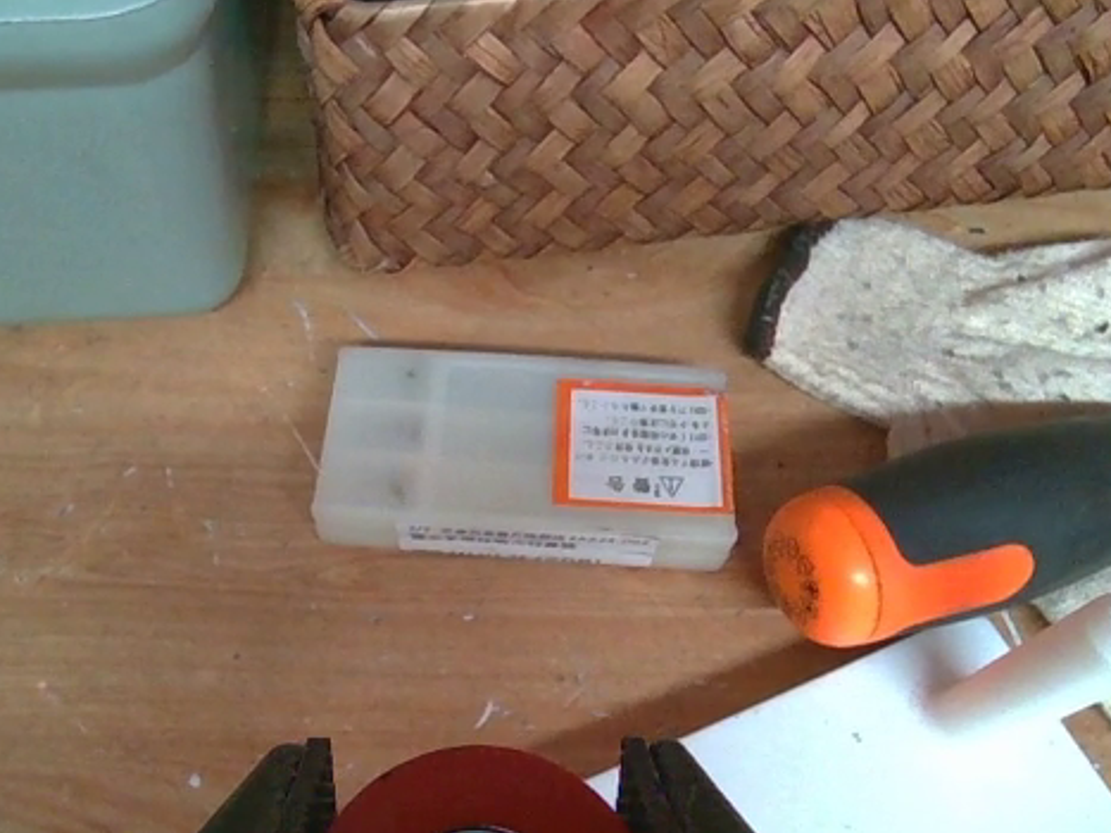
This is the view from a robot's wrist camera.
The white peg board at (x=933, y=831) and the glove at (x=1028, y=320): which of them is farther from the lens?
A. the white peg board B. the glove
B.
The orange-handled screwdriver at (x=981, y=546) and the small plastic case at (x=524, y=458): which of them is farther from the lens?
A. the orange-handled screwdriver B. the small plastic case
B.
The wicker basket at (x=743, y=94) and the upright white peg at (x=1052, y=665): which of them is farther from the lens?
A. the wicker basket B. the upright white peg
A.
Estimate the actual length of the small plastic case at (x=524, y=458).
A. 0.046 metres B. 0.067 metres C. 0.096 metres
C.
